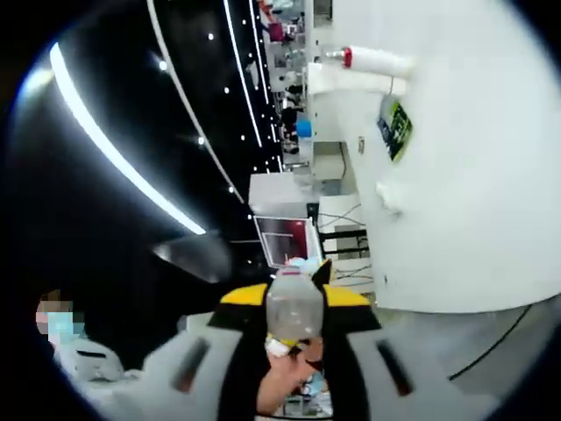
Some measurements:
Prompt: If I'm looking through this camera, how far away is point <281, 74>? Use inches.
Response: About 175.8 in

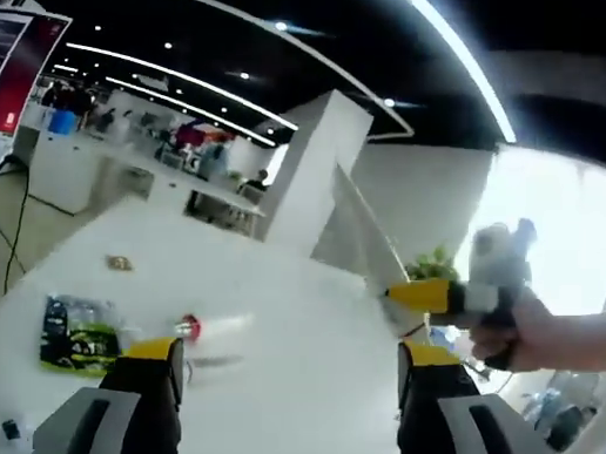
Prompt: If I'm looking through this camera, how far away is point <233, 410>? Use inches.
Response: About 9.8 in

